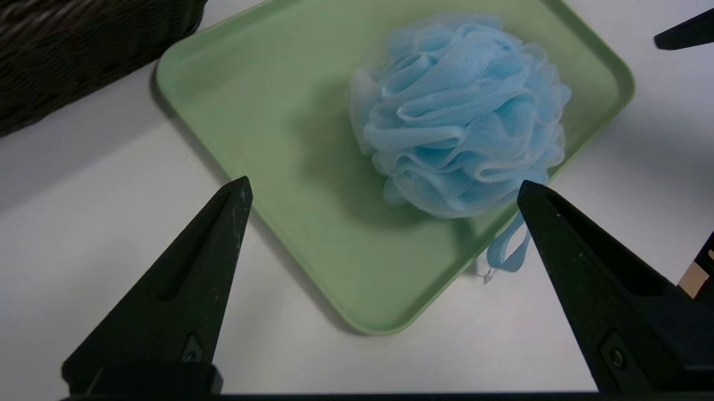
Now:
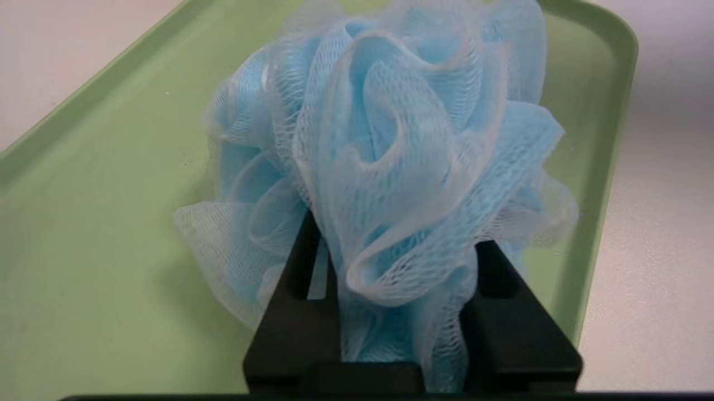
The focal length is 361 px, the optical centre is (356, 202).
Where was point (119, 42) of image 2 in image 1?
out of view
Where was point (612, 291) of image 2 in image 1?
hidden
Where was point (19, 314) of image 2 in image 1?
[251, 87]
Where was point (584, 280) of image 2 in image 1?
hidden
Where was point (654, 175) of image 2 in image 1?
[599, 169]
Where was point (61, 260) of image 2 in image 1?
[274, 70]
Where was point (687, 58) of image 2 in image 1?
[660, 117]
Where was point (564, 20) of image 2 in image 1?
[600, 61]
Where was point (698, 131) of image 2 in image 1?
[638, 158]
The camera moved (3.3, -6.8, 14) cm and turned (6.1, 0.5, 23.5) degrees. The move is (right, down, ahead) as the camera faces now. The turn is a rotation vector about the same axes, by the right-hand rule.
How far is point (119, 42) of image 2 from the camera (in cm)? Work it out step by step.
In image 1: out of view, so can't triangulate
Depth by eye ≈ 23.5 cm
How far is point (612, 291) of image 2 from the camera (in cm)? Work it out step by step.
In image 1: hidden, so can't triangulate
Depth by eye ≈ 16.6 cm
